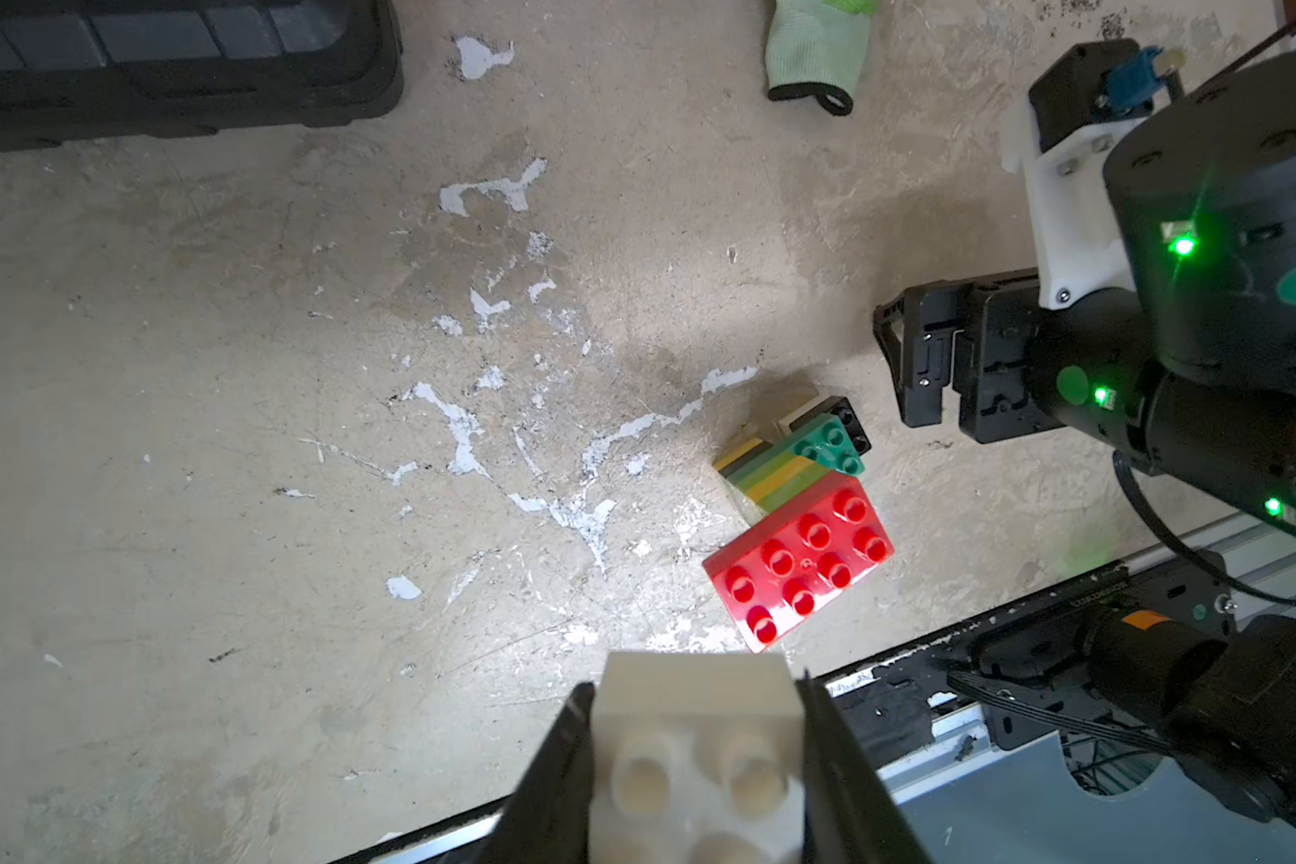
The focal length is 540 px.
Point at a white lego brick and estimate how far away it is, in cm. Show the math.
Location: (696, 721)
Edge pixels: (595, 776), (800, 776)
Span in the image = 800 − 595 = 205 px
Real span ≈ 2.8 cm
Distance from the camera = focal length × real span ÷ span in the image = 540 × 2.8 ÷ 205 = 7.4 cm
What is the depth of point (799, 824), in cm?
7.5
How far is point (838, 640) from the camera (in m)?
0.35
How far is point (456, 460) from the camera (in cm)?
30.1
